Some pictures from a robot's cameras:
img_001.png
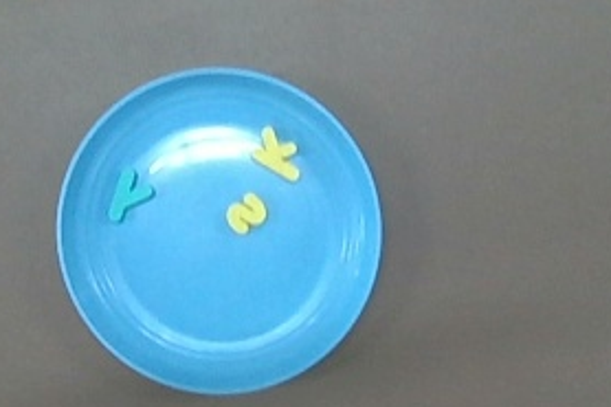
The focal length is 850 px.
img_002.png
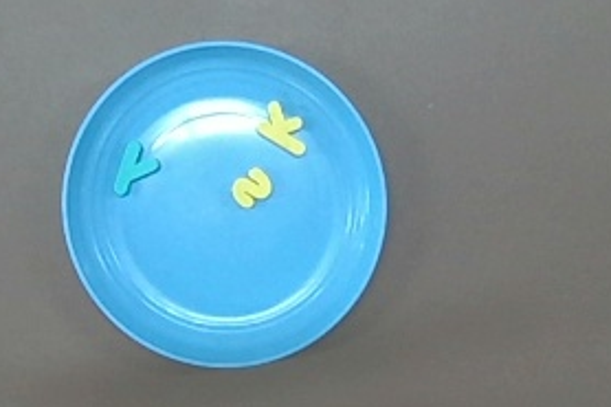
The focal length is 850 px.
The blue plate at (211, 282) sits 547 mm from the camera.
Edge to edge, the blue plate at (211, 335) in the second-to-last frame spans 199 mm.
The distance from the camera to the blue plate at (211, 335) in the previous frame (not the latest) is 547 mm.
